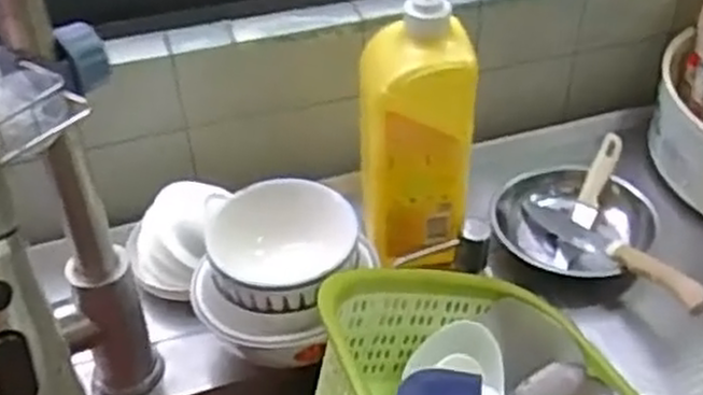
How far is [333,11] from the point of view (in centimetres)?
76.9

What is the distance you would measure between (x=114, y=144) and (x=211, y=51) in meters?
0.12

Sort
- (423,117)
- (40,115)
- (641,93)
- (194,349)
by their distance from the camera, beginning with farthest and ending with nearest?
(641,93) > (194,349) > (423,117) > (40,115)

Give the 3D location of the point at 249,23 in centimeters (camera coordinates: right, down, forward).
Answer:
(-9.3, -15.9, 75.8)

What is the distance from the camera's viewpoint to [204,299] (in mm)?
639

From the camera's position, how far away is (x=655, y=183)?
0.84 m

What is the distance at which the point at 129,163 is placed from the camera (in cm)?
76.7

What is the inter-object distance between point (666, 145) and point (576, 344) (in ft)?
0.89

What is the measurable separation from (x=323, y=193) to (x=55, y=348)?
0.34m

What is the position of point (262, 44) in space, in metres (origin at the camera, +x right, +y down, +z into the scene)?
(-0.080, -0.138, 0.747)

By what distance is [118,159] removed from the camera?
0.76 m

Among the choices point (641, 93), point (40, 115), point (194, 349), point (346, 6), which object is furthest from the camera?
point (641, 93)

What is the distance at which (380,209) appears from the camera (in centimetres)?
69.3

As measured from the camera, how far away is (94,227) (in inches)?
22.21

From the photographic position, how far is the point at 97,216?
561mm

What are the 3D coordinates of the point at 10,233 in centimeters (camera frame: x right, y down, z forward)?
(-12.7, 1.3, 31.5)

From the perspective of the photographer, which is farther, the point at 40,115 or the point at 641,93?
the point at 641,93

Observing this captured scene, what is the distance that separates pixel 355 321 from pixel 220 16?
317 millimetres

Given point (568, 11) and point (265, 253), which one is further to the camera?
point (568, 11)

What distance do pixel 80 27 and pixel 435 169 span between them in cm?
29.8

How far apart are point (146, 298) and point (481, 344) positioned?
11.38 inches

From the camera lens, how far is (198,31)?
2.443 feet
